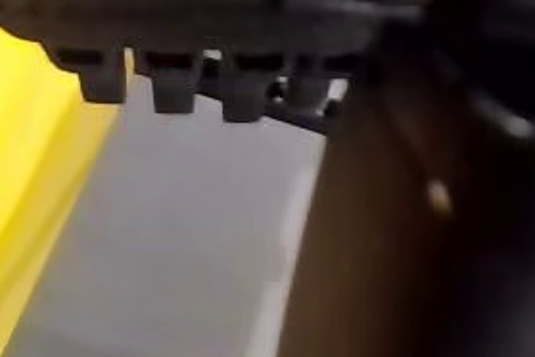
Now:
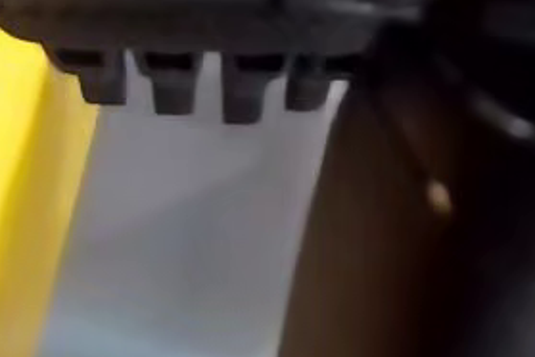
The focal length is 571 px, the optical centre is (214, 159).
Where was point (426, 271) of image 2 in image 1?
on the gripper
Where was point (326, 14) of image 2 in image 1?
on the gripper
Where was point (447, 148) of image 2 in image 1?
on the gripper
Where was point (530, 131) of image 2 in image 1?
on the gripper
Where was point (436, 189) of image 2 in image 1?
on the gripper
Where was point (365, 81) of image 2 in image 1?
on the gripper
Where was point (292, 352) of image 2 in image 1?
on the gripper
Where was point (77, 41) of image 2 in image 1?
on the gripper
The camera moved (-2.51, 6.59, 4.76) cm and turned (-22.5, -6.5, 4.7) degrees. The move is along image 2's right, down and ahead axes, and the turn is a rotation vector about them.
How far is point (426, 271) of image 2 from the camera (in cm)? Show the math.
Match in image 1: it moves with the camera, so can't triangulate
Depth ~ 5.0 cm
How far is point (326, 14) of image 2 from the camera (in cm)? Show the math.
Match in image 1: it moves with the camera, so can't triangulate
Depth ~ 6.4 cm
